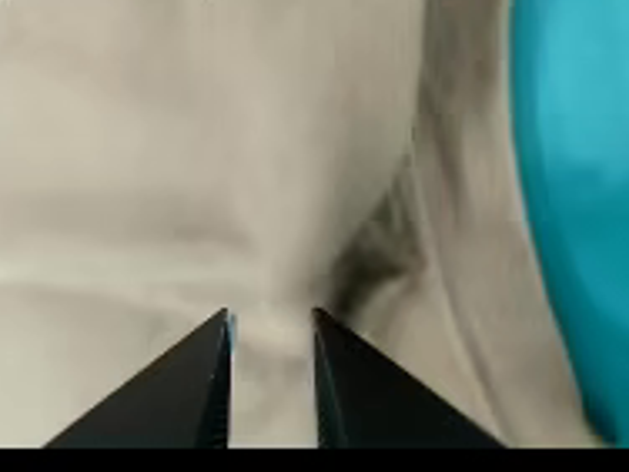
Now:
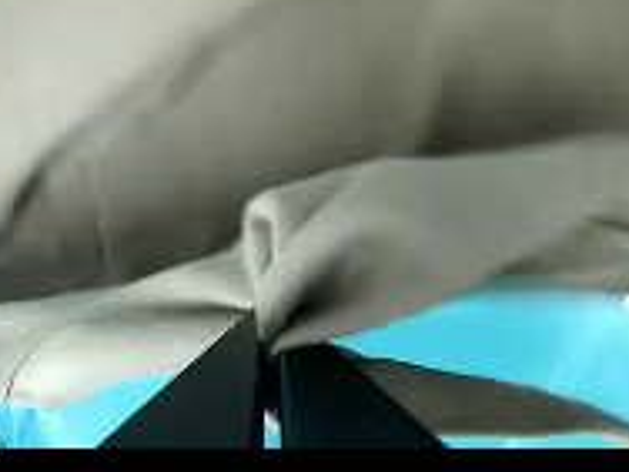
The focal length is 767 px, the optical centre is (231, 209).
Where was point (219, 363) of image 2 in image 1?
on the gripper
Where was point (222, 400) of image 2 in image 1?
on the gripper
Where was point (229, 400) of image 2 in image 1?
on the gripper
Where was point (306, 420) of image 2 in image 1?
on the gripper
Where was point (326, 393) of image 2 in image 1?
on the gripper
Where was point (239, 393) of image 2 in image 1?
on the gripper
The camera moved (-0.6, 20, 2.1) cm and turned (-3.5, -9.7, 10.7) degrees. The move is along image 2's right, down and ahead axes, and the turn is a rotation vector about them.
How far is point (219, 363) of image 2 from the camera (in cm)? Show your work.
In image 1: it moves with the camera, so can't triangulate
Depth by eye ≈ 13.4 cm
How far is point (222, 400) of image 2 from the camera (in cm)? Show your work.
In image 1: it moves with the camera, so can't triangulate
Depth by eye ≈ 11.9 cm
